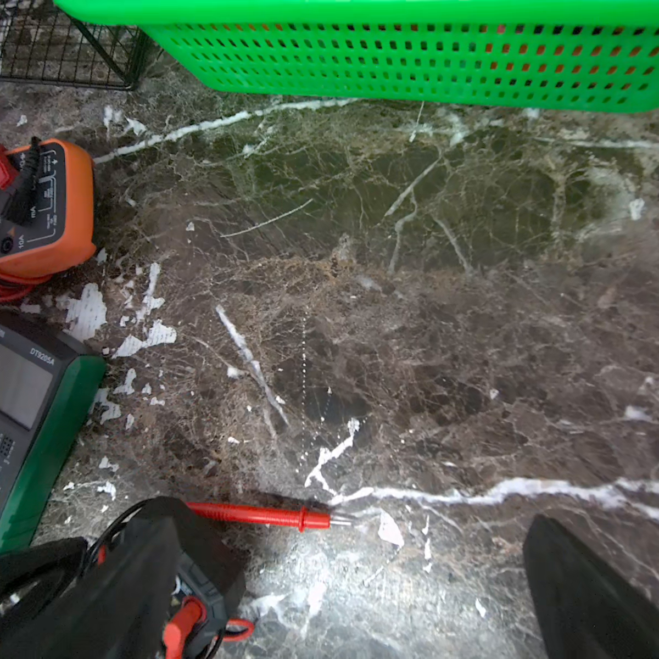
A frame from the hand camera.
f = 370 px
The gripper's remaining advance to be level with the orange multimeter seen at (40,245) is 160 mm.
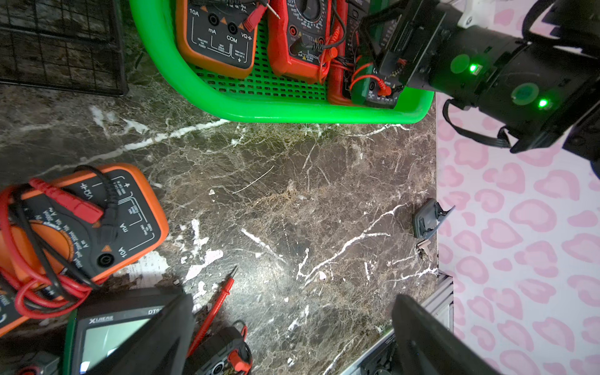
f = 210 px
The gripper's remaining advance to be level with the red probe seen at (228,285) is 112 mm.
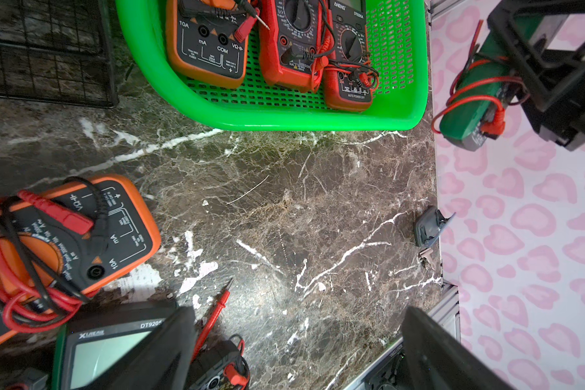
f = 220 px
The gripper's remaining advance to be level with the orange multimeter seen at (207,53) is 189 mm.
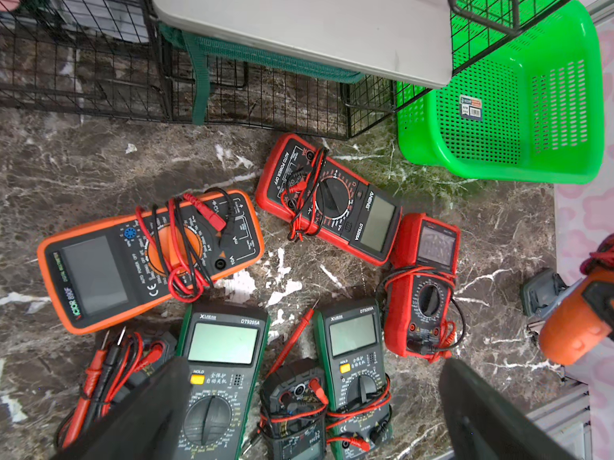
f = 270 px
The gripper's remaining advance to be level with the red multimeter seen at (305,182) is 209 mm.
